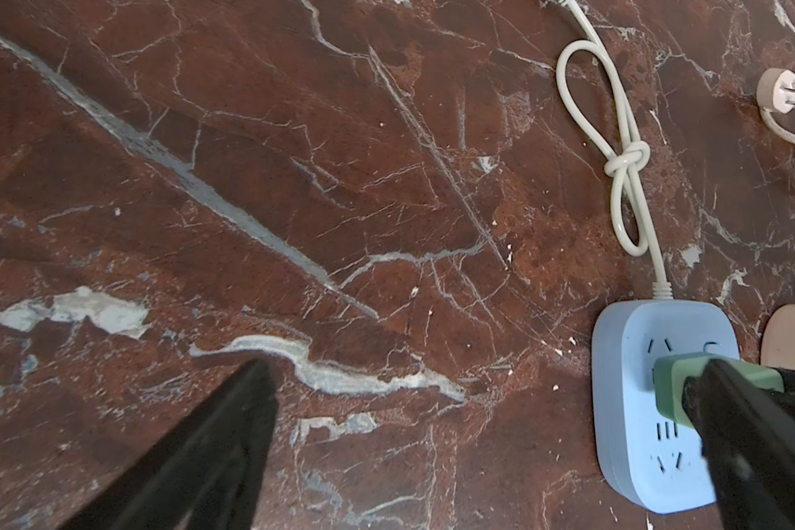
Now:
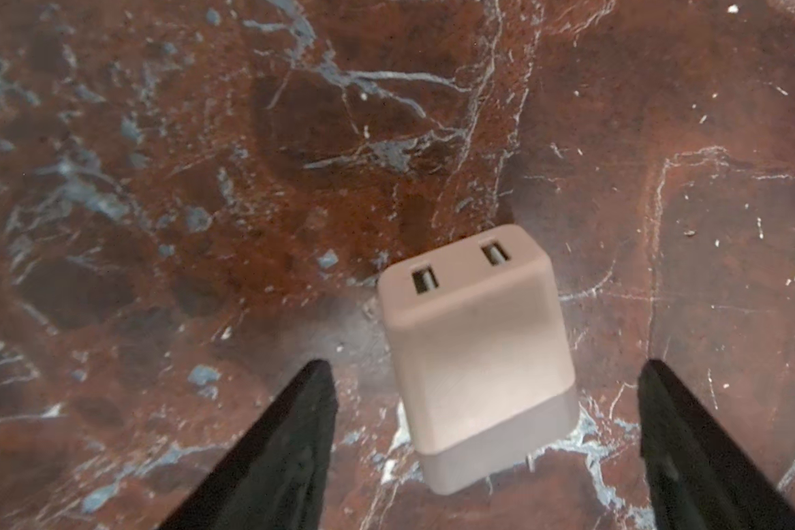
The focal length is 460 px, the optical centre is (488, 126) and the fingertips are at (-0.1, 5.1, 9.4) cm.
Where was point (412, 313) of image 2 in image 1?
out of view
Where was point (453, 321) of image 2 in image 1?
out of view
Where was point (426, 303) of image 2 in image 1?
out of view
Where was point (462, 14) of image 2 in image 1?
[415, 454]
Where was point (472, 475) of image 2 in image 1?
out of view
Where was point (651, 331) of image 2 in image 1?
out of view
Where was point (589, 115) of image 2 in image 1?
[492, 483]
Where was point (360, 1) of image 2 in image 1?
[364, 470]
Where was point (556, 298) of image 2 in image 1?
out of view
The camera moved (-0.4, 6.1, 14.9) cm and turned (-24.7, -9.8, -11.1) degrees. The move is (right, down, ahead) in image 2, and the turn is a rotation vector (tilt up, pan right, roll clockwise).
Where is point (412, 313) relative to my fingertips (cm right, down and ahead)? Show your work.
Same point in image 1: out of view, so can't triangulate
Estimated depth ≈ 9.8 cm
Right of the camera ≈ -1.6 cm
Down from the camera ≈ 3.7 cm
Offset = (right, down, depth) - fingertips = (-1.6, 3.7, 9.8) - (-0.1, 5.1, 9.4) = (-1.5, -1.4, 0.4) cm
If I closed now, would that point be between the fingertips? maybe
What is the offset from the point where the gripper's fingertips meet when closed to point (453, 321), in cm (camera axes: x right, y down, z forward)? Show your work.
Same point in image 1: out of view, so can't triangulate
Estimated depth ≈ 9.9 cm
Right of the camera ≈ -0.8 cm
Down from the camera ≈ 3.9 cm
Offset = (right, down, depth) - fingertips = (-0.8, 3.9, 9.9) - (-0.1, 5.1, 9.4) = (-0.7, -1.2, 0.5) cm
If I closed now, would that point be between the fingertips? maybe
